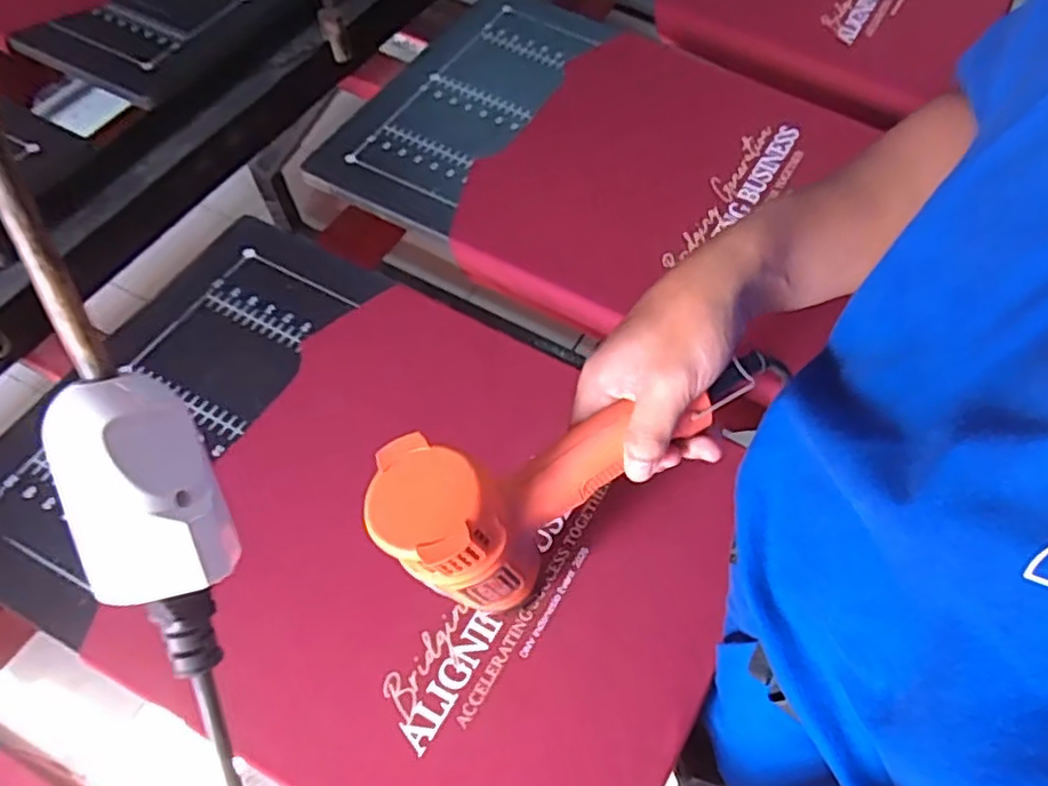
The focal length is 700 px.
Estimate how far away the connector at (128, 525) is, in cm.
21.4
